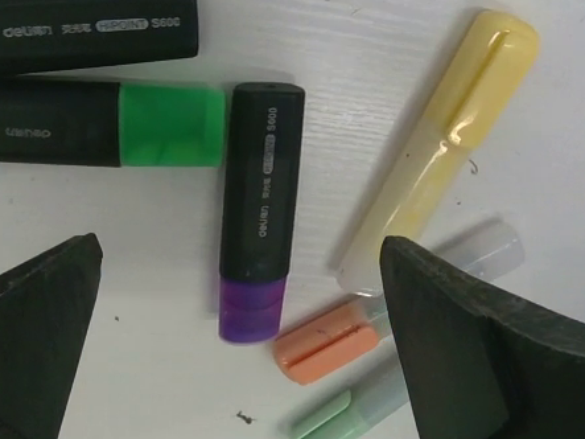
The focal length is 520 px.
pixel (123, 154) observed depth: 155 mm.
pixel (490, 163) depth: 211 mm.
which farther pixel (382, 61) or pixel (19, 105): Pixel (382, 61).
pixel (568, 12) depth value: 183 mm.
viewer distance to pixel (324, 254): 216 mm.
